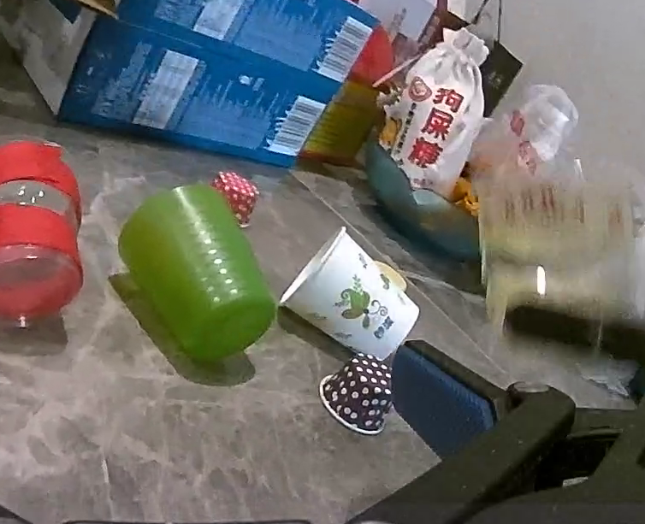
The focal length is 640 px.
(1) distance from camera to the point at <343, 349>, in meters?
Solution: About 0.446 meters
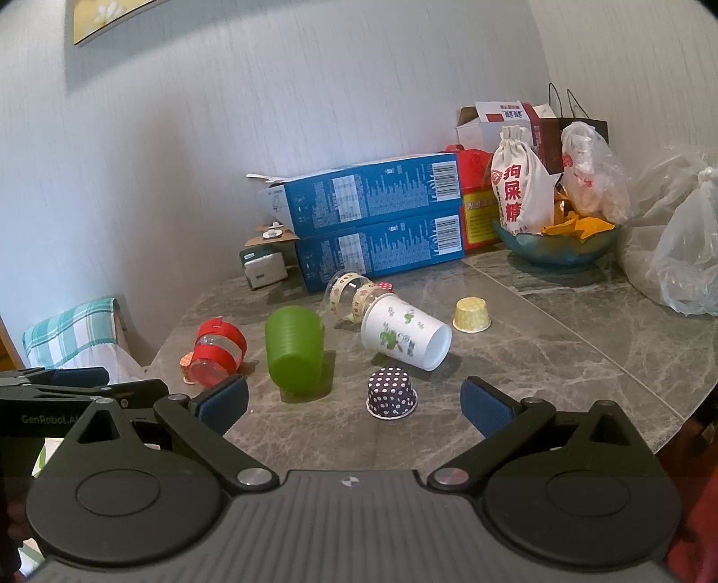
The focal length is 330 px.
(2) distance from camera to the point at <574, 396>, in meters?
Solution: About 0.250 meters
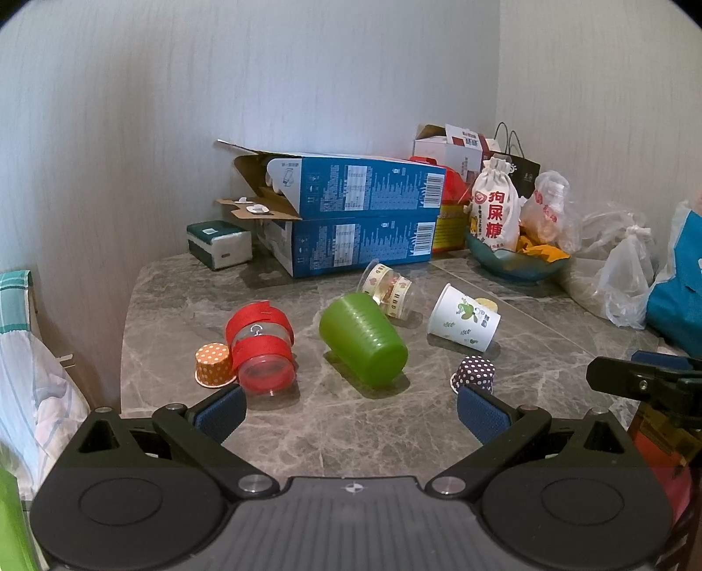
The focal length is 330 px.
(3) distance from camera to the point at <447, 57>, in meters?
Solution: About 0.734 meters
